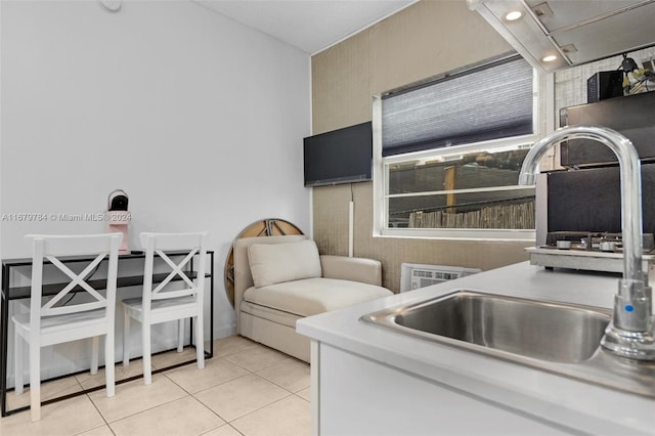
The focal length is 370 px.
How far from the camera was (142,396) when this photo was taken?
222 centimetres

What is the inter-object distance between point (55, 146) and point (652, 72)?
3350mm

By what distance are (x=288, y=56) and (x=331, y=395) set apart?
149 inches

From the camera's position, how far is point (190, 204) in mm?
3180

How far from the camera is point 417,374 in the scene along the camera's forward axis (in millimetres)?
639

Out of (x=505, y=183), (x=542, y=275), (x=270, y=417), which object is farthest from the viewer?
(x=505, y=183)

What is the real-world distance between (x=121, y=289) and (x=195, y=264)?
0.57 meters

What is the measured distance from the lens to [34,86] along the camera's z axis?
2451 millimetres

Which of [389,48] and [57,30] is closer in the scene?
[57,30]

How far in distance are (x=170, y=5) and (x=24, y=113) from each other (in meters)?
1.43

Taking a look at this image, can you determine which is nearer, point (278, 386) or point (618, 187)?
point (618, 187)

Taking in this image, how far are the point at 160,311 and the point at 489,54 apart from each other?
2.95 m

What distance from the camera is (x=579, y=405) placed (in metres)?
0.47

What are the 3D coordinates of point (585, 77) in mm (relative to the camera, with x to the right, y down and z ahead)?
(1582, -861, 2264)

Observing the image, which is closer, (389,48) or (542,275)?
(542,275)

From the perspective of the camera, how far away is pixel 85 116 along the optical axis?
2.66 meters

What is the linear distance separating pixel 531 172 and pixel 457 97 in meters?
2.48

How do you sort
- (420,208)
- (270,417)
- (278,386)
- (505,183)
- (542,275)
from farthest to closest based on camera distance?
(420,208)
(505,183)
(278,386)
(270,417)
(542,275)

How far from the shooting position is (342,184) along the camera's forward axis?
3.79 metres

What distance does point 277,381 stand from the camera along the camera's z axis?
2432mm

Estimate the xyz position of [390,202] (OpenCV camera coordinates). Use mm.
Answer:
(601, -151, 3531)

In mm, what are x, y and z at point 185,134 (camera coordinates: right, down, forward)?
(-1211, -713, 3160)

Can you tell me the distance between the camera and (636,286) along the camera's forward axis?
63cm
